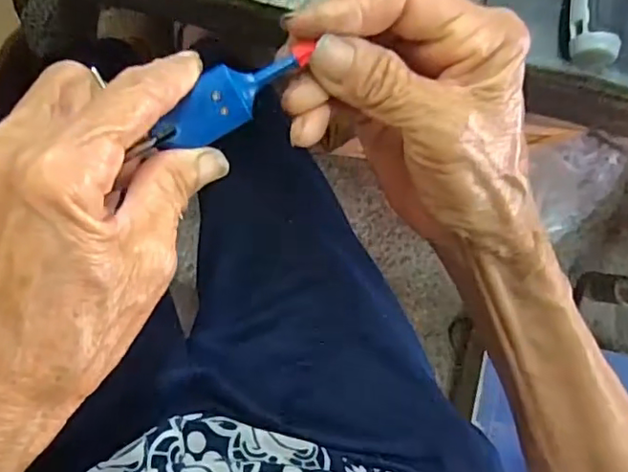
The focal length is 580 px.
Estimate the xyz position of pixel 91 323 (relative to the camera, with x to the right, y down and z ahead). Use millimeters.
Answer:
(-62, 24, 157)

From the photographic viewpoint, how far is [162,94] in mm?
169

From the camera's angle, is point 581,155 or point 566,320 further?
point 581,155

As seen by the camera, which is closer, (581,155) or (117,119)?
(117,119)

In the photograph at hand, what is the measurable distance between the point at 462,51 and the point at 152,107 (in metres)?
0.108

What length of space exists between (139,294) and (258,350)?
232 millimetres

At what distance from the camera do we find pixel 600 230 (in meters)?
1.120

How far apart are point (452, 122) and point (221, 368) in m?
0.250

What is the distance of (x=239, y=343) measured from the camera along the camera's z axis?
392 mm

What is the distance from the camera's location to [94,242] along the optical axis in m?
0.151

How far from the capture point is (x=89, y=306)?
0.512 feet

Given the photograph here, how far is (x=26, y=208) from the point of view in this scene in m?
0.142

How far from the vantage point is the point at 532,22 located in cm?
29.2

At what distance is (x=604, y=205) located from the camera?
1124mm

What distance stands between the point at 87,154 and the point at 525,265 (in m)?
0.166

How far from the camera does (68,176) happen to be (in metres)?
0.142

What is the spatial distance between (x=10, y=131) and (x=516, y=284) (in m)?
0.190

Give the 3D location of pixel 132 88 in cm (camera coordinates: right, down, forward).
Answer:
(-5.2, -4.2, 16.0)

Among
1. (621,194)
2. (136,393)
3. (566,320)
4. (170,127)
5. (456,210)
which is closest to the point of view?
(170,127)

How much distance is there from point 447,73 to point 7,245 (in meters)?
0.155

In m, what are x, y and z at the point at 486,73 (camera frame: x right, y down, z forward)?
(0.059, -0.057, 0.208)

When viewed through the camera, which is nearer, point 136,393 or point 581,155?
point 136,393

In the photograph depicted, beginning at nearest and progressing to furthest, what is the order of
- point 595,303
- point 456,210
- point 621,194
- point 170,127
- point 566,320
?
point 170,127
point 456,210
point 566,320
point 595,303
point 621,194
